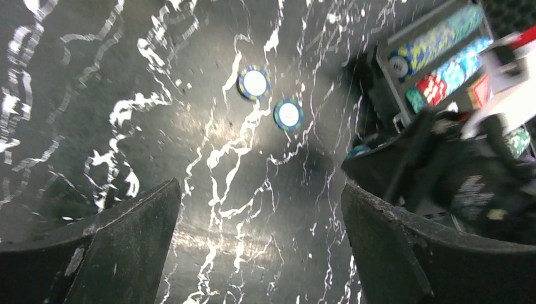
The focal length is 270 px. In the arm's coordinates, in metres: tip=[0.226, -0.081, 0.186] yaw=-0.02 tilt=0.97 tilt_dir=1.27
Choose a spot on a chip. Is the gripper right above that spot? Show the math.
Chip: pixel (289, 115)
Going straight down, the gripper lands at: (204, 175)
Error right in the image ≈ 0.104 m
Error up in the image ≈ 0.074 m
Image right, in the arm's axes = (cos(yaw), sin(yaw)) = (cos(-0.02), sin(-0.02)) = (1.000, -0.020)
Image up, in the arm's axes = (-sin(yaw), cos(yaw)) = (0.020, 1.000)
Move = error right × image right + error up × image up = 0.104 × (1.000, -0.020) + 0.074 × (0.020, 1.000) = (0.105, 0.072) m
Target = tip + move = (0.226, -0.081) + (0.105, 0.072) = (0.331, -0.009) m
Distance to move = √(0.105² + 0.072²) = 0.127 m
Lined up (within 0.02 m)? 0.127 ≥ 0.02, so no
